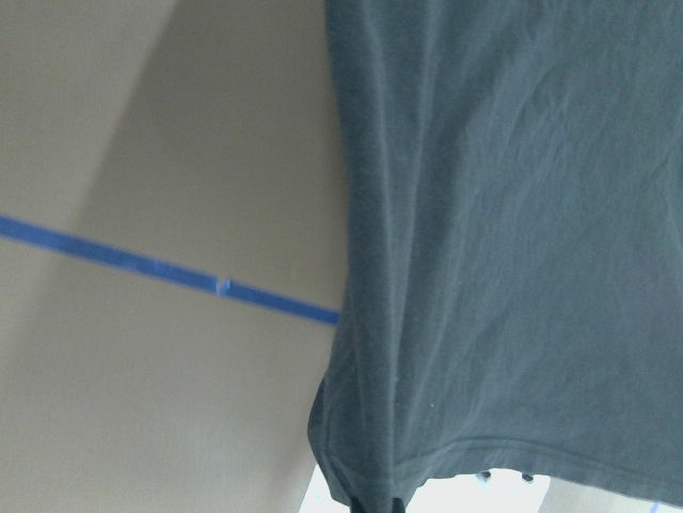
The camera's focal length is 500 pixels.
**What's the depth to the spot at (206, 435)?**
31.2 cm

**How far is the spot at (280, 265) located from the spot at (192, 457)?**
13.3 cm

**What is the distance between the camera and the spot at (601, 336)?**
36.0 cm

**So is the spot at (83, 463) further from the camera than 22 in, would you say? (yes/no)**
no

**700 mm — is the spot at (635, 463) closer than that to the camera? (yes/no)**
yes

